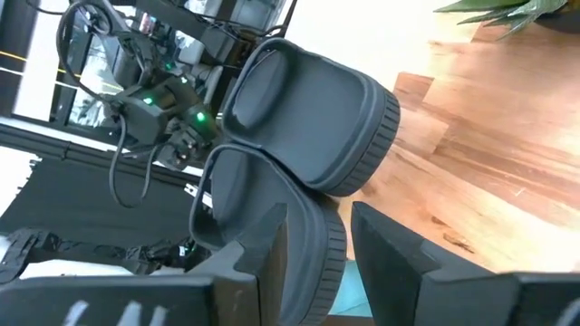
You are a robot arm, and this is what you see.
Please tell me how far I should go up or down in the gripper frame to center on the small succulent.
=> Up: 8.1 centimeters.
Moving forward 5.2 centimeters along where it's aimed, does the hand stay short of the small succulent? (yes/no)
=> Yes.
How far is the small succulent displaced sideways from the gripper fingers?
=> Right: 13.4 centimeters.
